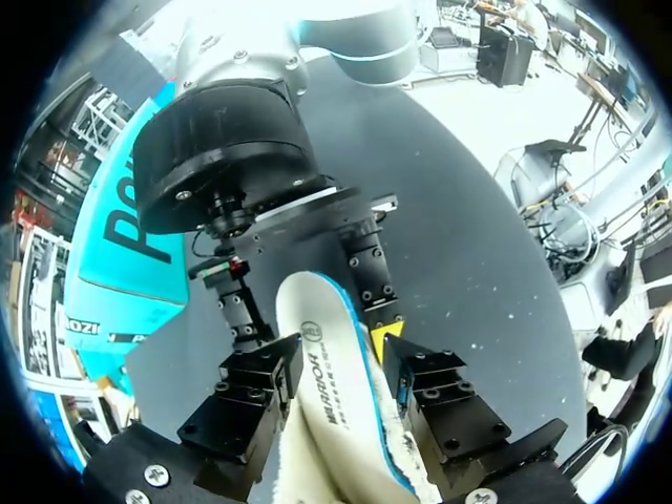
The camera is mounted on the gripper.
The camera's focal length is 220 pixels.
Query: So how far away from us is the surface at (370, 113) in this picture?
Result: Roughly 23.6 cm from the viewpoint.
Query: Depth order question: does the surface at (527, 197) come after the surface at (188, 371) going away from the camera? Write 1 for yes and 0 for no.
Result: 1
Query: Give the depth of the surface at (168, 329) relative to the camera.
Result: Maybe 22.3 cm.
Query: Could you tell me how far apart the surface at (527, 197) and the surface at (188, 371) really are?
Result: I'd say 105.9 cm.
